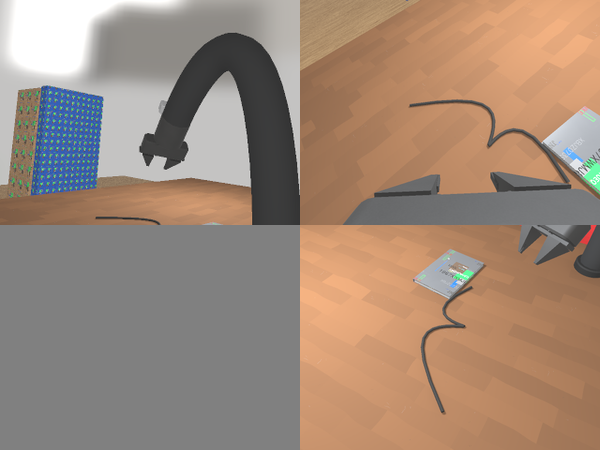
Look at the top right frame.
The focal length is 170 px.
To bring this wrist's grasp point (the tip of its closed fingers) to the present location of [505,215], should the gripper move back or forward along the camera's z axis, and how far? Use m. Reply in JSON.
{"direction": "back", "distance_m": 0.070}

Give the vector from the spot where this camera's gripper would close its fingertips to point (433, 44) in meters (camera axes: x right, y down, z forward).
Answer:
(-0.062, -0.260, 0.393)

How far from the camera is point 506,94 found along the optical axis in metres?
0.39

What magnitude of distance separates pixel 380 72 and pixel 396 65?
52 mm

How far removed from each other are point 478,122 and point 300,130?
450 mm

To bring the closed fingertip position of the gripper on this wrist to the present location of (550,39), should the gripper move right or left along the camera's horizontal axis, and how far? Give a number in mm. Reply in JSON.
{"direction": "right", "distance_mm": 259}

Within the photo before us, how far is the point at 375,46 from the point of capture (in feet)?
1.88

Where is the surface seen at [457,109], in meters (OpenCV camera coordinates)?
(0.017, -0.006, 0.388)

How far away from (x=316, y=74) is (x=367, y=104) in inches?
10.34

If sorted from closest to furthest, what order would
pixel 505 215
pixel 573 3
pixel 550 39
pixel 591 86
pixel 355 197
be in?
pixel 505 215 → pixel 355 197 → pixel 591 86 → pixel 550 39 → pixel 573 3

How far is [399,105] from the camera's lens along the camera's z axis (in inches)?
16.63

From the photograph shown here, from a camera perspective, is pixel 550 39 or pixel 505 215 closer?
pixel 505 215

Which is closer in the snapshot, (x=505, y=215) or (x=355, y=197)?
(x=505, y=215)

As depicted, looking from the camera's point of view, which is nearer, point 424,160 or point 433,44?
point 424,160

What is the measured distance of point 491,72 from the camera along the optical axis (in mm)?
429

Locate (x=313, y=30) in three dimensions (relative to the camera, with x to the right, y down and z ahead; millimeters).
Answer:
(-1726, -1036, 2146)

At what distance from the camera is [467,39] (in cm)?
51.2

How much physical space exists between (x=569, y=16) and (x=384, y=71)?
1.842ft

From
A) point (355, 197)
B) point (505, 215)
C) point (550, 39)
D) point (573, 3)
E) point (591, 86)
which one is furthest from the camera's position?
point (573, 3)

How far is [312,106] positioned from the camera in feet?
1.55

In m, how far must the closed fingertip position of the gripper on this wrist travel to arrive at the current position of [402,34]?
0.58

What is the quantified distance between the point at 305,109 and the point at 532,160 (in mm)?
582

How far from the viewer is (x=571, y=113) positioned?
339 millimetres

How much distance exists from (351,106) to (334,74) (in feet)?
0.55

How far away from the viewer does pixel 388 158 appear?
35.4 cm

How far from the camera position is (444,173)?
0.32 meters

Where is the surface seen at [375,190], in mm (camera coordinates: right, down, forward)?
(-142, 150, 324)
